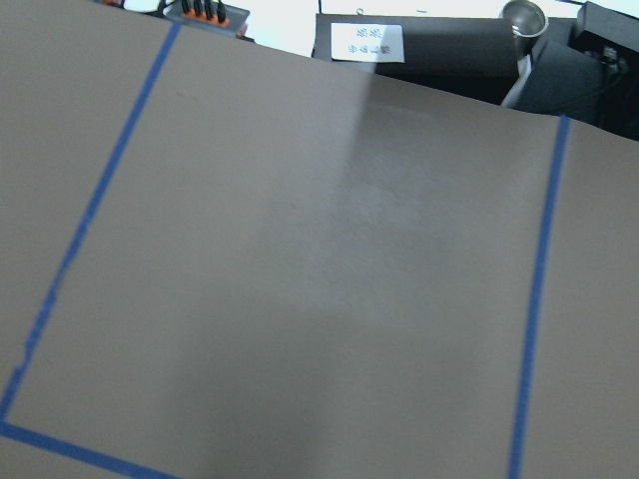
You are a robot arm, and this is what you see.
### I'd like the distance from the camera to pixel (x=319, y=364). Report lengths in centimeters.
38 cm

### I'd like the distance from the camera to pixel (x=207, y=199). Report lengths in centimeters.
42 cm

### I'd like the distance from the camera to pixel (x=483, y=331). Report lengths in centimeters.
39 cm

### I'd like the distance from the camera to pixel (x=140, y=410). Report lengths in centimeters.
37 cm

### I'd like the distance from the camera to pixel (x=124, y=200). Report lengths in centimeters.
42 cm

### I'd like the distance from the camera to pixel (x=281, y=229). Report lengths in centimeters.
42 cm

